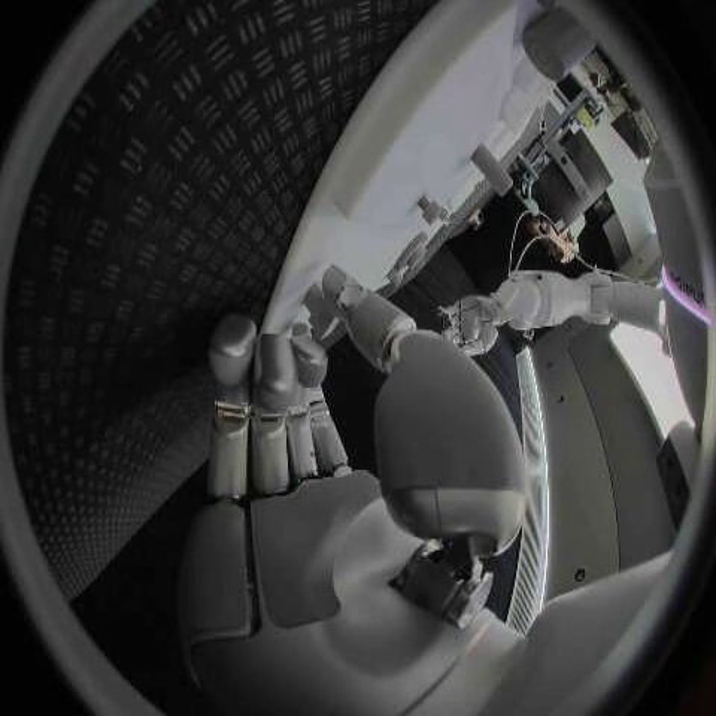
1. Who's farther from the camera here, the surface at x=342, y=240 or the surface at x=372, y=242?
The surface at x=372, y=242
2. please estimate depth for the surface at x=391, y=242
Give it in mm. Don't use digits.
One hundred seventy-eight millimetres
3. Guess how far the surface at x=187, y=312 is from the lens. Give it in mm. Don't use digits.
Sixty-two millimetres
4. What's the additional depth of the surface at x=488, y=173 compared with the surface at x=172, y=373? Give it in mm. Don't use digits.
Twenty-eight millimetres
